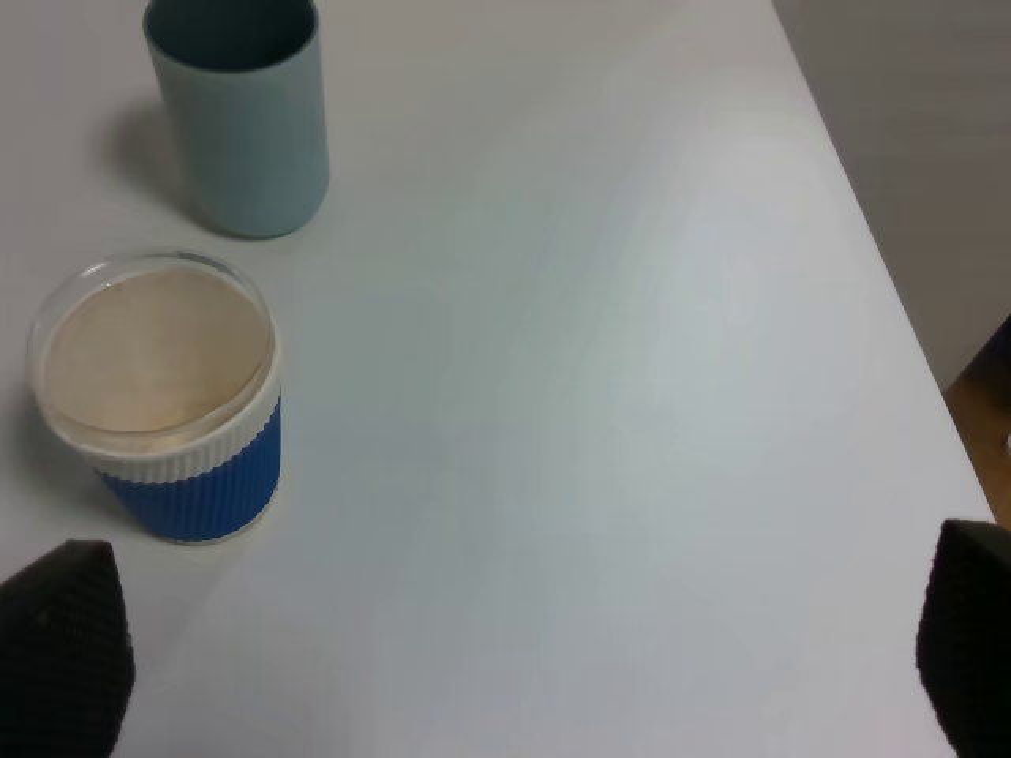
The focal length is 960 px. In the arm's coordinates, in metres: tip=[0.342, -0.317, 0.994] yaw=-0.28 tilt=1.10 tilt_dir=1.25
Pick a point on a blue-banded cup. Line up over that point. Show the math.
Blue-banded cup: at (180, 466)
Where the gripper would land: below the picture
Gap right in the picture ≈ -0.083 m
Gap up in the picture ≈ 0.116 m
Picture right, in the arm's axes = (cos(yaw), sin(yaw)) = (cos(-0.28), sin(-0.28)) = (0.961, -0.276)
Picture up, in the arm's axes = (-sin(yaw), cos(yaw)) = (0.276, 0.961)
Move = gap right * picture right + gap up * picture up = -0.083 * (0.961, -0.276) + 0.116 * (0.276, 0.961) = (-0.048, 0.134) m
Target = tip + move = (0.342, -0.317) + (-0.048, 0.134) = (0.294, -0.183) m
Length of the move = sqrt((-0.048)^2 + 0.134^2) = 0.142 m
Lined up before moving (within 0.02 m)? 0.142 >= 0.02, so no
